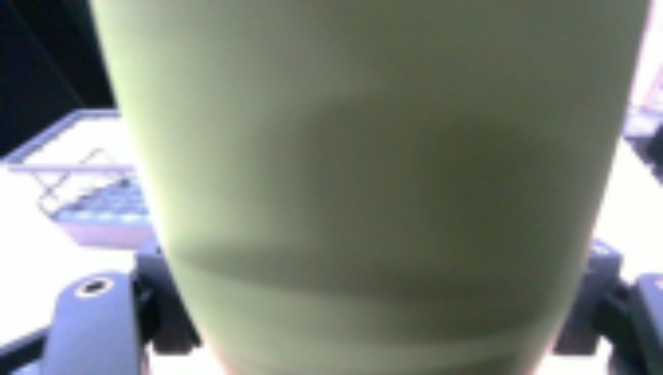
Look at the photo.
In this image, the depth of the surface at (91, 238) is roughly 32.2 centimeters.
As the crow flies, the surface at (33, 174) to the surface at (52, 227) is 12.9 centimeters.
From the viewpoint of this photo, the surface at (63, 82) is 98.2 centimeters away.
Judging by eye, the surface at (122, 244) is 31.8 centimeters from the camera.
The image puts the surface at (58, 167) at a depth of 26.6 centimeters.
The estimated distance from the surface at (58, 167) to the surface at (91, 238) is 8.7 centimeters.
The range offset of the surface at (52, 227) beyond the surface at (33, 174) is 9.7 centimeters.
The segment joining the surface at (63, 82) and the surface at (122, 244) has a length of 95.4 centimeters.
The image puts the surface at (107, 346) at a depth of 5.5 centimeters.
